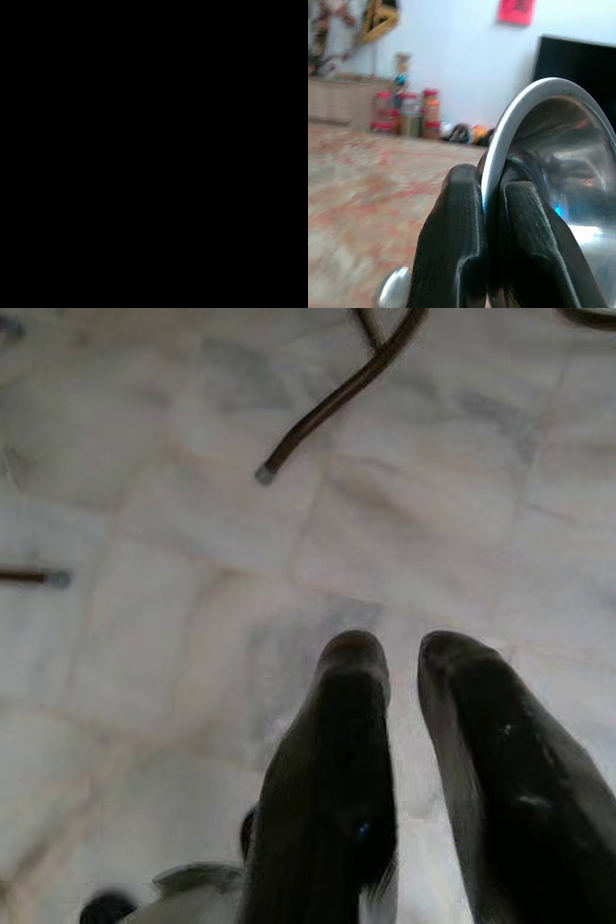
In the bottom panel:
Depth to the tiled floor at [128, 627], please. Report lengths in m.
0.765
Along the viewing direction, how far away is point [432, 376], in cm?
82.0
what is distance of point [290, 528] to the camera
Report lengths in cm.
77.1
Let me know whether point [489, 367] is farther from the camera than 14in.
yes
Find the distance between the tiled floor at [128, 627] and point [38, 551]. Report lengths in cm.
21.9
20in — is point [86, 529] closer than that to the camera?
no
